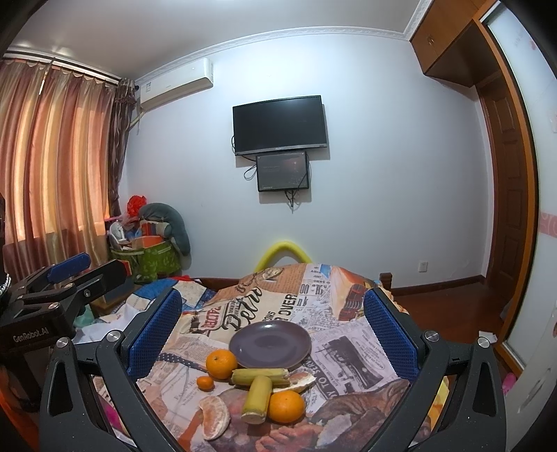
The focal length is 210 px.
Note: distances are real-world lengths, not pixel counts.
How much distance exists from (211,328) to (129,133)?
95.14 inches

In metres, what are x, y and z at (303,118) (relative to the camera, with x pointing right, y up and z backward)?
(0.242, 0.864, -1.480)

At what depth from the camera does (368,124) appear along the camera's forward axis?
4.781 ft

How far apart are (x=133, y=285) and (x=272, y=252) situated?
1079 mm

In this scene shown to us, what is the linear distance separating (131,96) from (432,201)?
3224 mm

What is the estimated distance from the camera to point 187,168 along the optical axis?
180.5cm

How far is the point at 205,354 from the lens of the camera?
43.4cm

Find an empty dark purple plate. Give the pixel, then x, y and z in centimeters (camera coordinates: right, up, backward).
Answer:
(270,343), at (-0.4, -27.6, -47.7)

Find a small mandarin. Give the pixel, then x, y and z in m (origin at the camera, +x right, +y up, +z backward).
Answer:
(204,382), at (-0.128, -0.289, -0.320)

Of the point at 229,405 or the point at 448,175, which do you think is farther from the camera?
the point at 448,175

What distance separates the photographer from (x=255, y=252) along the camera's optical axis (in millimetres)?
1817

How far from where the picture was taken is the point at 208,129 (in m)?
1.71

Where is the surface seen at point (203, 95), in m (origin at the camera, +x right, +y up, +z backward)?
(-0.646, 1.267, -1.661)

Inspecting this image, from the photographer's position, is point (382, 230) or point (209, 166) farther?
point (209, 166)

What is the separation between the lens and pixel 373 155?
1.50m

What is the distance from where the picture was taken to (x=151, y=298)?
100.1 centimetres

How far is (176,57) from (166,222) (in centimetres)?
174.9

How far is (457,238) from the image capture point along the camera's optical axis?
1450mm

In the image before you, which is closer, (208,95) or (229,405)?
(229,405)
